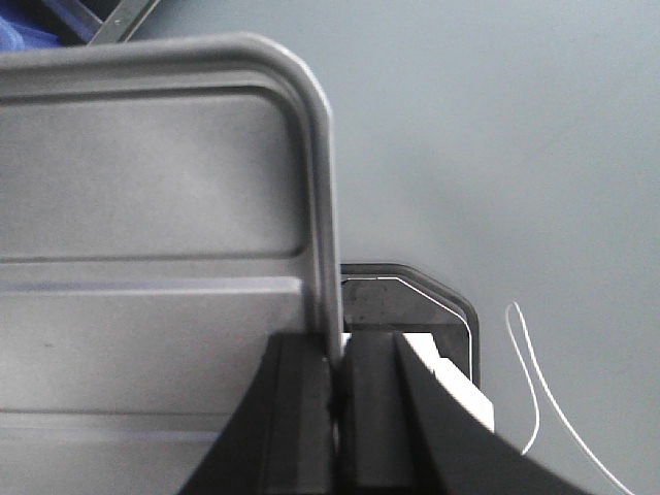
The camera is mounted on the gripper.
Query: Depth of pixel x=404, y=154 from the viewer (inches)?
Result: 36.2 inches.
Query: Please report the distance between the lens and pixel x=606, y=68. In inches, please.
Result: 42.4 inches.
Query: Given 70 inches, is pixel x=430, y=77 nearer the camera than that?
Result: Yes.
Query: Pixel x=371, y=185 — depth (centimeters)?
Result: 96.2 centimeters.
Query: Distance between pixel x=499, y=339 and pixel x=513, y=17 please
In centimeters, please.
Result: 71.5 centimeters.
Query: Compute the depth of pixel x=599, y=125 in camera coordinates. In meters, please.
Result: 1.099 meters.
